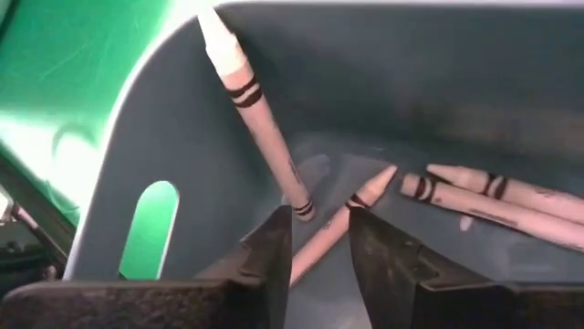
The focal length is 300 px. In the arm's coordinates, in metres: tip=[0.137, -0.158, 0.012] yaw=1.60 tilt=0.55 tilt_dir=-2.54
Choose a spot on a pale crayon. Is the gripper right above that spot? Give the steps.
Pale crayon: pixel (321, 239)
Spot straight below the gripper: (331, 216)
Gap right in the image ≈ -0.004 m
Gap up in the image ≈ -0.010 m
Image right, in the arm's axes = (cos(yaw), sin(yaw)) = (cos(1.60), sin(1.60)) = (-0.029, 1.000)
Image up, in the arm's axes = (-sin(yaw), cos(yaw)) = (-1.000, -0.029)
Move = gap right × image right + gap up × image up = -0.004 × (-0.029, 1.000) + (-0.010) × (-1.000, -0.029) = (0.010, -0.004) m
Target = tip + move = (0.137, -0.158) + (0.010, -0.004) = (0.147, -0.162) m
Length of the move = √(0.010² + (-0.004)²) = 0.011 m
Lined up (within 0.02 m)? 0.011 < 0.02, so yes
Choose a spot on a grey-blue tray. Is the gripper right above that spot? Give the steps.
Grey-blue tray: pixel (210, 164)
Spot straight below the gripper: (331, 216)
Gap right in the image ≈ -0.038 m
Gap up in the image ≈ 0.020 m
Image right, in the arm's axes = (cos(yaw), sin(yaw)) = (cos(1.60), sin(1.60)) = (-0.029, 1.000)
Image up, in the arm's axes = (-sin(yaw), cos(yaw)) = (-1.000, -0.029)
Move = gap right × image right + gap up × image up = -0.038 × (-0.029, 1.000) + 0.020 × (-1.000, -0.029) = (-0.019, -0.039) m
Target = tip + move = (0.137, -0.158) + (-0.019, -0.039) = (0.118, -0.197) m
Length of the move = √((-0.019)² + (-0.039)²) = 0.043 m
Lined up (within 0.02 m)? 0.043 ≥ 0.02, so no
